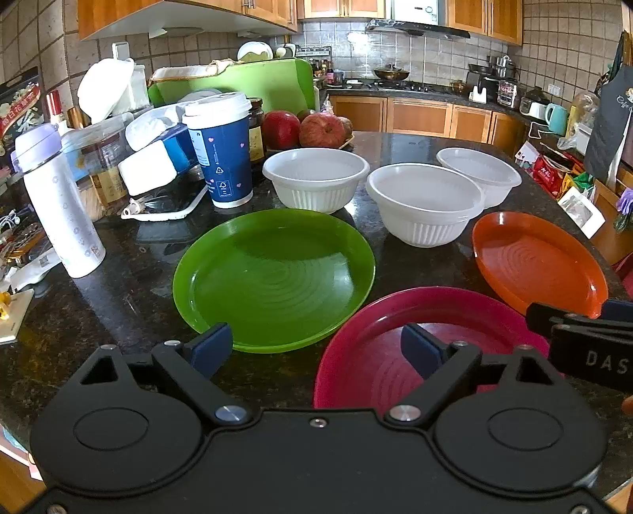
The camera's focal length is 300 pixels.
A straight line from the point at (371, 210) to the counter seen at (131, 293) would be 301mm long.
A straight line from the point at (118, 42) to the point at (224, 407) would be 1149mm long.
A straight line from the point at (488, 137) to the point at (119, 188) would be 2815mm long.
